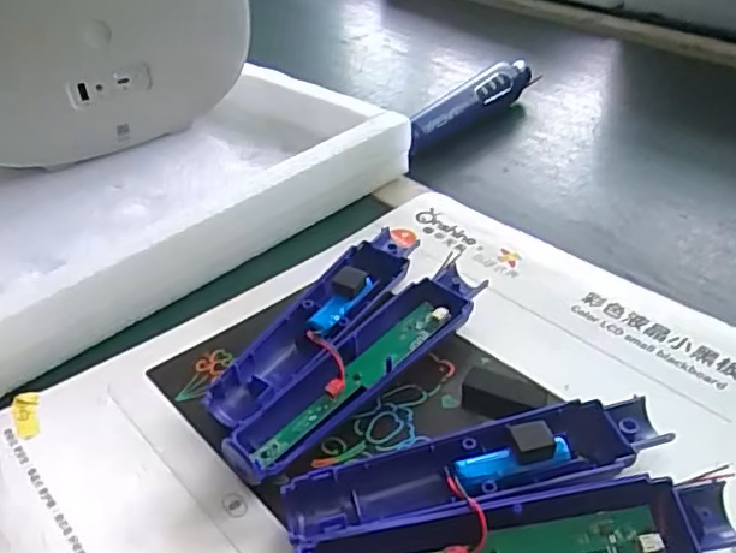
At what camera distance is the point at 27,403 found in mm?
360

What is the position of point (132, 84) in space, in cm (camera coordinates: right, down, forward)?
(-17.8, -14.6, 53.0)

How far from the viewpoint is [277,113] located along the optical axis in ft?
1.943

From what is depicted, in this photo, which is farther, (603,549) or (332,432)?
(332,432)

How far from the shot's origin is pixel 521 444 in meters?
0.306

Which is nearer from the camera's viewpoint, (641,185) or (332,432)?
(332,432)

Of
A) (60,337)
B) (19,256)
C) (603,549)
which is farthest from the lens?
(19,256)

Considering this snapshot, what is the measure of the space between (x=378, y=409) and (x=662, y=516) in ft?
0.451

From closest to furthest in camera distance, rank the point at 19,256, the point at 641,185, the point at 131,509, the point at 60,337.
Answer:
the point at 131,509
the point at 60,337
the point at 19,256
the point at 641,185

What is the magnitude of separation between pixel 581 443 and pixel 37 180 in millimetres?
428

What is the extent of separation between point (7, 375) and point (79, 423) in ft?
0.165

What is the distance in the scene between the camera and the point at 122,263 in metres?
0.392

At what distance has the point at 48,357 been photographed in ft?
1.237

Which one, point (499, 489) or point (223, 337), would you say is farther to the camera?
point (223, 337)

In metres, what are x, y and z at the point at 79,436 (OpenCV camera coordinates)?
(-0.142, 0.079, 0.343)

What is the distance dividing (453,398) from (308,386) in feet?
0.245

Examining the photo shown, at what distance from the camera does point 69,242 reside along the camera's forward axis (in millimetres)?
454

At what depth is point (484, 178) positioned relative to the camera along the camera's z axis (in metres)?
0.586

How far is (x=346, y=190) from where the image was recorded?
1.670 feet

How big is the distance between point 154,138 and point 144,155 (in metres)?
0.030

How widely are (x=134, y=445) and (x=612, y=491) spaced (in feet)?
0.724

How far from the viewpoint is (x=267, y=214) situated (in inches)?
18.13

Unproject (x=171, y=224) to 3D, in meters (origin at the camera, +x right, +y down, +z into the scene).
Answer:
(-0.118, -0.031, 0.418)
